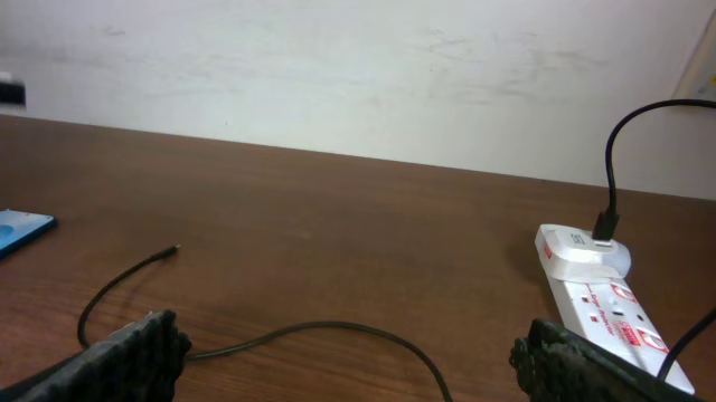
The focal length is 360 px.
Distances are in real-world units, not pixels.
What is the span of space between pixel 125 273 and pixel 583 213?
0.560 meters

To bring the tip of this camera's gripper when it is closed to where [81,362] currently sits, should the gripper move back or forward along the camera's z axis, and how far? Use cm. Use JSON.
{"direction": "back", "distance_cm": 3.0}

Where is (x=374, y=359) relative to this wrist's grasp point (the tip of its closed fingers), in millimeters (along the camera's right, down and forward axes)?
(15, 90, 188)

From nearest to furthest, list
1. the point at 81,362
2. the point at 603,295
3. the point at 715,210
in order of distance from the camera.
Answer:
the point at 81,362 → the point at 603,295 → the point at 715,210

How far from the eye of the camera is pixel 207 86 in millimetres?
628

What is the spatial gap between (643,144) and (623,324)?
0.378 m

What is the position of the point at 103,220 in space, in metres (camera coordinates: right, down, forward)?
(-0.300, 0.025, 0.429)

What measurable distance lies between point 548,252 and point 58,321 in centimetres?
43.6

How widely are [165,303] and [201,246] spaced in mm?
84

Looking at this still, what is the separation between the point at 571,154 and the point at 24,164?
33.29 inches

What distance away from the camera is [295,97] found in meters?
0.608

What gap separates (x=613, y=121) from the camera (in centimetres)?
53.1

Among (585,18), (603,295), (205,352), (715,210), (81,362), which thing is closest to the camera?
(81,362)

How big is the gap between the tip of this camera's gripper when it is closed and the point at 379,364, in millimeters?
207

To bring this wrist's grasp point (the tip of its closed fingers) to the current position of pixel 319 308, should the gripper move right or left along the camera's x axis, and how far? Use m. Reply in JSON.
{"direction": "left", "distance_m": 0.032}

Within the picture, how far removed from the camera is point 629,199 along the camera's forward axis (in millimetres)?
546

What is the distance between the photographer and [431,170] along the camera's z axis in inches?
23.62

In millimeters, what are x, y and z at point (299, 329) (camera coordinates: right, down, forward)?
(-47, 110, 304)

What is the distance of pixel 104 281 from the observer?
0.341 m

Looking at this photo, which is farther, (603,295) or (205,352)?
(603,295)

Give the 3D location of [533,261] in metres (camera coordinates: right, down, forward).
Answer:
(0.196, 0.069, 0.398)

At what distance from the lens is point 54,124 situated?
708 mm

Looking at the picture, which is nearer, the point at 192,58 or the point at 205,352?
the point at 205,352

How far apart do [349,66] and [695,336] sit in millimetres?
513

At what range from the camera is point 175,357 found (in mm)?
91

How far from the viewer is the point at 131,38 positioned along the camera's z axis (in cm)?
61.3

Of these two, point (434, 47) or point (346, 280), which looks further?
point (434, 47)
